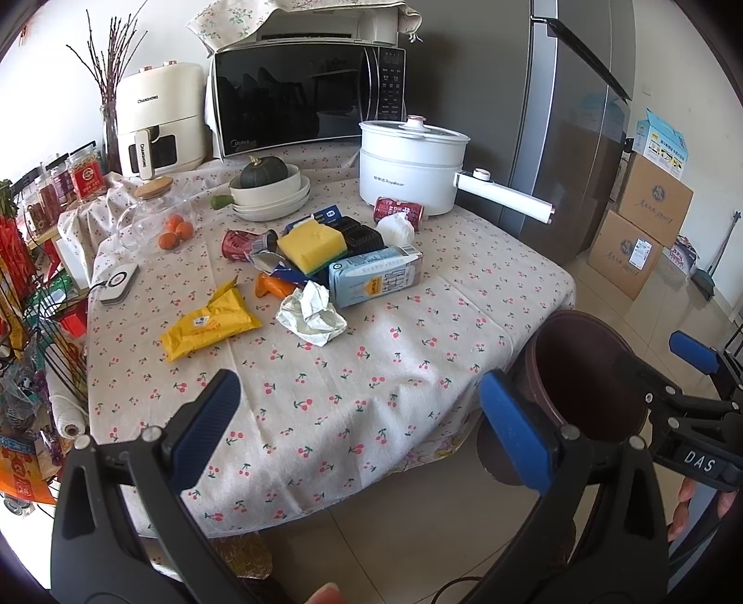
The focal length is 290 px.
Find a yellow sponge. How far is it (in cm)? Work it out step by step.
Position in the image: (310, 244)
Opposite edges: (289, 259), (336, 230)
Size in pixels = √((336 − 289)² + (259 − 230)²) = 55 px
Actual size ≈ 6.6 cm
Depth = focal length × actual size ÷ size in pixels = 290 × 6.6 ÷ 55 = 34.8 cm
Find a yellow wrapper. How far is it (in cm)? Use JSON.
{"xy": [225, 317], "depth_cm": 31.7}
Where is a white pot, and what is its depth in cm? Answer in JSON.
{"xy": [411, 160], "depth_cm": 47.7}
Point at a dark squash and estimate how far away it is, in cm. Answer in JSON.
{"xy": [264, 170], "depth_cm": 50.0}
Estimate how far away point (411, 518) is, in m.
0.40
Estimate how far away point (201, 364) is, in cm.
28.4
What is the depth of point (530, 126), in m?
0.48
